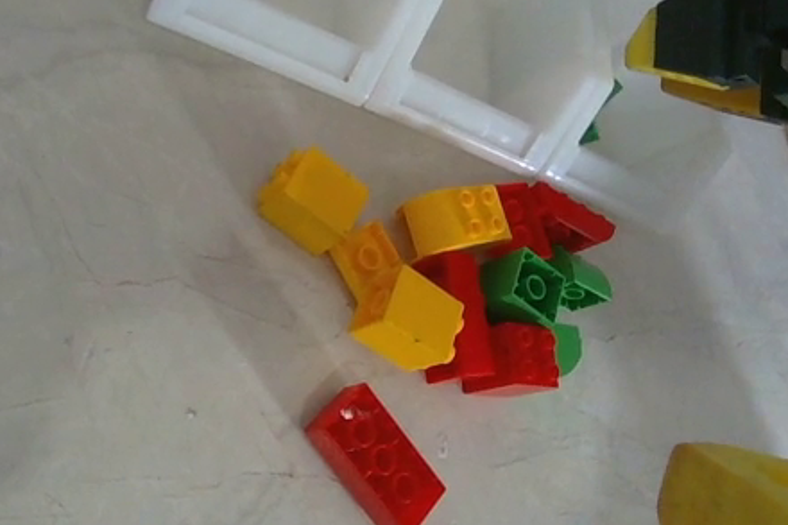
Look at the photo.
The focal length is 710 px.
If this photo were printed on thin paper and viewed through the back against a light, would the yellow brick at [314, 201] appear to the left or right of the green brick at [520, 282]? right
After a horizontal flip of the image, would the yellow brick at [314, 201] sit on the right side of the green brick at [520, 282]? yes
